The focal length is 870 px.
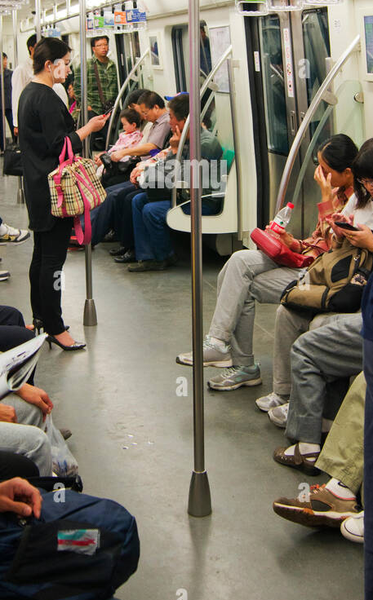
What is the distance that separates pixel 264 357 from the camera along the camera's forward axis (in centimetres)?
539

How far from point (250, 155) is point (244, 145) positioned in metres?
0.10

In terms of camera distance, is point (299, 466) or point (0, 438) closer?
point (0, 438)

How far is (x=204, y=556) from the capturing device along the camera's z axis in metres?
3.28

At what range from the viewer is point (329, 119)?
18.9ft

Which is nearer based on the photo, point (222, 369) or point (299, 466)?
point (299, 466)

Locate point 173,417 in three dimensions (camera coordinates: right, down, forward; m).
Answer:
(-0.07, 0.59, 4.50)

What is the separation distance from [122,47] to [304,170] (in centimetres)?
828

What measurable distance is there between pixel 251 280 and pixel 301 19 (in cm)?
272

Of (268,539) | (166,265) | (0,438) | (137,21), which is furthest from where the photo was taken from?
(137,21)

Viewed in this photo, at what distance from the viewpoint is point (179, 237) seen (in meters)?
8.74

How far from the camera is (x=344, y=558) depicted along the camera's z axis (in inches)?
129

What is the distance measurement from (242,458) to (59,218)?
74.6 inches

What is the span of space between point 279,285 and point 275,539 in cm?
155

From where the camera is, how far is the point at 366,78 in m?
5.33

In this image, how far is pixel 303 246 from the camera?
15.9 feet

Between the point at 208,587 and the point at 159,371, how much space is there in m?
2.16

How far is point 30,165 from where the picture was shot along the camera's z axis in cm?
509

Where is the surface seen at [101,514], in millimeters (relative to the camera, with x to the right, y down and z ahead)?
(-219, 551, 2319)

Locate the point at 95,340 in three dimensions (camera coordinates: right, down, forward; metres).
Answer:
(-0.59, 0.26, 5.71)

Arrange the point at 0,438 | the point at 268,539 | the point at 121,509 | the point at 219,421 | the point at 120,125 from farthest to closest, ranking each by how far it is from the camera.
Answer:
the point at 120,125 → the point at 219,421 → the point at 268,539 → the point at 0,438 → the point at 121,509

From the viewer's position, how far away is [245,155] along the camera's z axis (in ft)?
24.2

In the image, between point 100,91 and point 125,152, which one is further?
point 100,91
